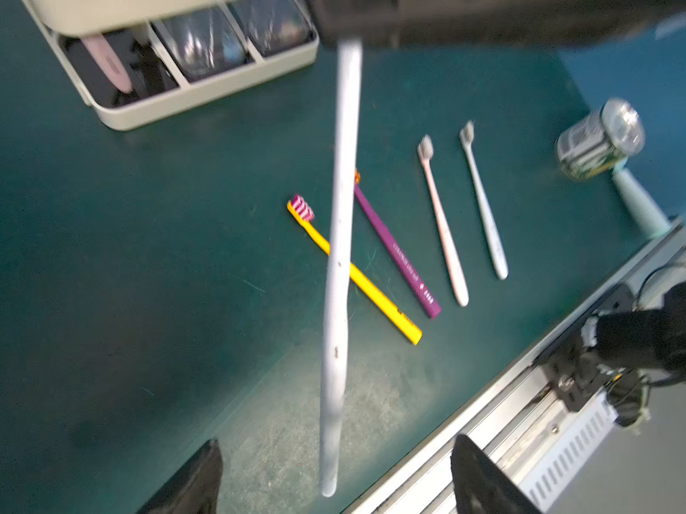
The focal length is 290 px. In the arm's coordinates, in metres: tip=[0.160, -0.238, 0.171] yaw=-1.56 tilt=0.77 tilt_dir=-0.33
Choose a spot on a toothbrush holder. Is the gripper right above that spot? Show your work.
Toothbrush holder: pixel (206, 91)
Spot straight below the gripper: (278, 390)
Error right in the picture ≈ -0.076 m
Error up in the picture ≈ 0.241 m
Picture right, in the arm's axes = (cos(yaw), sin(yaw)) = (cos(-1.56), sin(-1.56)) = (0.011, -1.000)
Picture up, in the arm's axes = (-sin(yaw), cos(yaw)) = (1.000, 0.011)
Move = error right · picture right + error up · picture up = -0.076 · (0.011, -1.000) + 0.241 · (1.000, 0.011) = (0.240, 0.079) m
Target = tip + move = (0.160, -0.238) + (0.240, 0.079) = (0.400, -0.159) m
Length of the move = √(0.240² + 0.079²) = 0.253 m
Lined up (within 0.02 m)? 0.253 ≥ 0.02, so no
